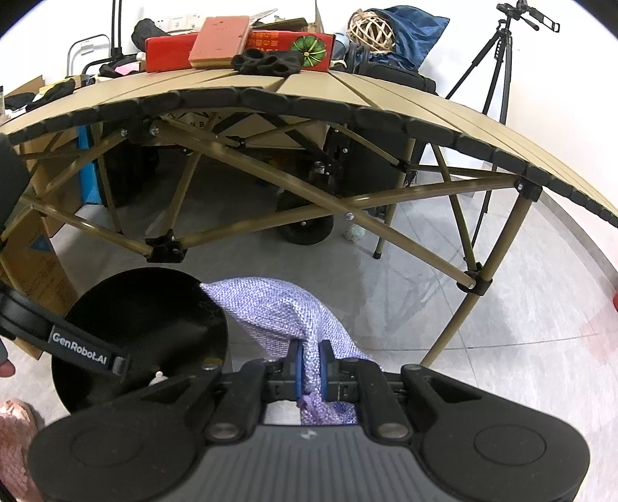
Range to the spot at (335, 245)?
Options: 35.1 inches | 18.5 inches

35.1 inches

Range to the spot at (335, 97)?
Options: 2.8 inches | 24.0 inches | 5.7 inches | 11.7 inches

5.7 inches

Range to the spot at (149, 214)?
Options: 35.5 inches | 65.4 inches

35.5 inches

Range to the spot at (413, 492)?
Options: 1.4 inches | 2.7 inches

1.4 inches

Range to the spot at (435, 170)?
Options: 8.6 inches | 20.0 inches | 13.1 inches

20.0 inches

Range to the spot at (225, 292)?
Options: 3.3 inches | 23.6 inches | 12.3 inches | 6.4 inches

6.4 inches

